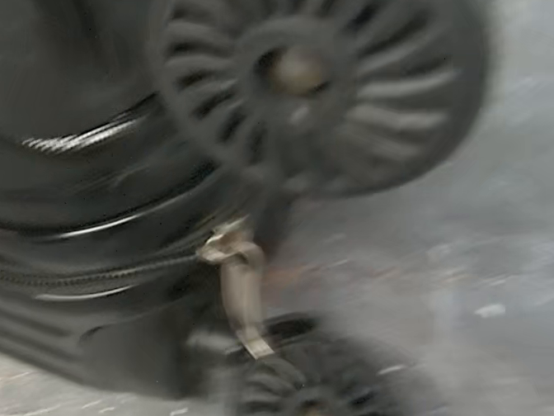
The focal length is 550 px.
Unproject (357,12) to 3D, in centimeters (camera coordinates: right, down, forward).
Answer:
(1.1, -2.8, 9.1)

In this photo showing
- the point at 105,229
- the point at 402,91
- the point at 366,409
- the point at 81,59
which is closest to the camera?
the point at 402,91

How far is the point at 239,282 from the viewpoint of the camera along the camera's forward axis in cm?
19.4

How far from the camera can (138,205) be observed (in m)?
0.156

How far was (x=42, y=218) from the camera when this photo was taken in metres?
0.153

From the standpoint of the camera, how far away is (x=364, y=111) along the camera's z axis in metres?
0.103

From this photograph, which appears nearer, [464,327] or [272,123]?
[272,123]

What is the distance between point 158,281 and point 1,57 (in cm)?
8.6

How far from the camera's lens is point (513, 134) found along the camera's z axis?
32.4cm

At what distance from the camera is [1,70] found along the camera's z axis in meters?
0.113

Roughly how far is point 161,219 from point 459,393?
13.5 centimetres

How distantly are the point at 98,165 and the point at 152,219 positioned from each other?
0.025 meters

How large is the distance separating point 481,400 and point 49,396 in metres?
0.168

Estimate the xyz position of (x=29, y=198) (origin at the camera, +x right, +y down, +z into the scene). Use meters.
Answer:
(-0.070, -0.002, 0.147)

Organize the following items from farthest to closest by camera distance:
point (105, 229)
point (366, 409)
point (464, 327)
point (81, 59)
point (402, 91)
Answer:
1. point (464, 327)
2. point (366, 409)
3. point (105, 229)
4. point (81, 59)
5. point (402, 91)

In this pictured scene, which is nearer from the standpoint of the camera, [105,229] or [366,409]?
[105,229]

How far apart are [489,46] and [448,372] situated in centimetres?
17.0

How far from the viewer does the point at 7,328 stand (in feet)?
0.680

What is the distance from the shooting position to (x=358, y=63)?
0.096 meters

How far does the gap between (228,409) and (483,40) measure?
0.164m

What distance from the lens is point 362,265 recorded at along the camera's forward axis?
27.5cm

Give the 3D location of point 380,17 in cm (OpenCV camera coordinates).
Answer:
(1.4, -2.7, 9.2)
